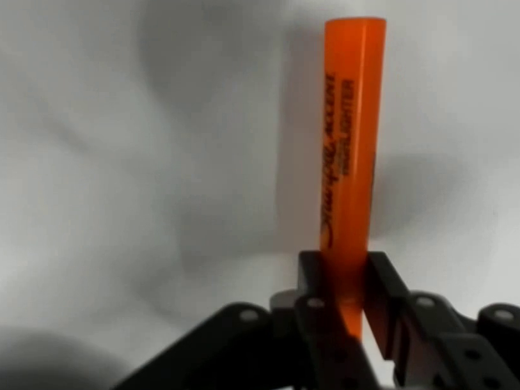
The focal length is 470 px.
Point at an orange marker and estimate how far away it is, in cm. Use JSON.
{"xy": [353, 34], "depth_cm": 13.1}
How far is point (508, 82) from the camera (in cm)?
17.3
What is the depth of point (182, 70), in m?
0.166
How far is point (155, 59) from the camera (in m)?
0.164
